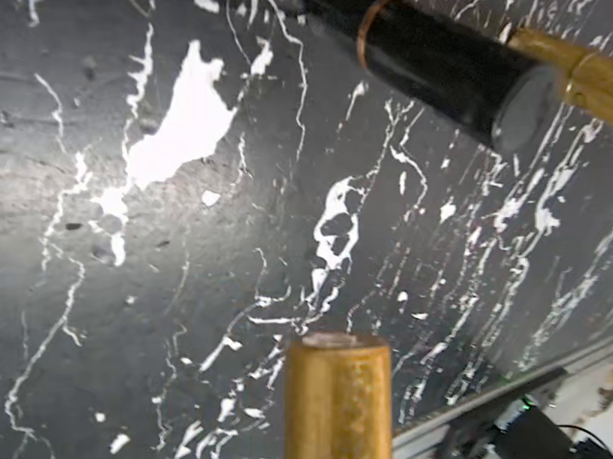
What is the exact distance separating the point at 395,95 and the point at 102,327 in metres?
0.131

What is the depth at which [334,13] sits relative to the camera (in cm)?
14.7

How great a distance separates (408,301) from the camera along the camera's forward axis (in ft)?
0.912

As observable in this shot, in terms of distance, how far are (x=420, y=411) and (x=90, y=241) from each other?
0.293 meters

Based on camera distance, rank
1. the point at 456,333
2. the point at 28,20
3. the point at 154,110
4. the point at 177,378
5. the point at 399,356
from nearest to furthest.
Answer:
the point at 28,20, the point at 154,110, the point at 177,378, the point at 399,356, the point at 456,333

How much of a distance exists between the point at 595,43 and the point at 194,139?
0.206 m

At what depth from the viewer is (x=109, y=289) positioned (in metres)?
0.171

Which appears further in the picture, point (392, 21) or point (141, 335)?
point (141, 335)

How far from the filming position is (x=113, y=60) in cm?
13.8

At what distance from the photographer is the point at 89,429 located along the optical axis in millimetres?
197

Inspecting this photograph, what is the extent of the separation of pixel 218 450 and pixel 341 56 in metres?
0.187

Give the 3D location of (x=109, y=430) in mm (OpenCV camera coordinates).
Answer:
(-78, 77, 203)

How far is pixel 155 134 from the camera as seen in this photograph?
153 millimetres

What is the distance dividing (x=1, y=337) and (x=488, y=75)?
0.504 ft

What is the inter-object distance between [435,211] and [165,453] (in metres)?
0.167

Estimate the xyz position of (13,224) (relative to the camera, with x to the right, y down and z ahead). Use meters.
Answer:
(-0.078, 0.000, 0.144)

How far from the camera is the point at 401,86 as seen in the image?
5.08 inches

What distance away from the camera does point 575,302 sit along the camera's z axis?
17.28 inches

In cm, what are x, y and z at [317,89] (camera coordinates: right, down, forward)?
(0.4, -4.3, 17.5)

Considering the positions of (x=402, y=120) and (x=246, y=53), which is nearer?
(x=246, y=53)

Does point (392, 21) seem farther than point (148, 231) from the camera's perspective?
No

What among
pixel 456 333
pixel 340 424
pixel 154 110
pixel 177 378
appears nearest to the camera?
pixel 340 424

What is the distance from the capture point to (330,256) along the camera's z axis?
8.74 inches
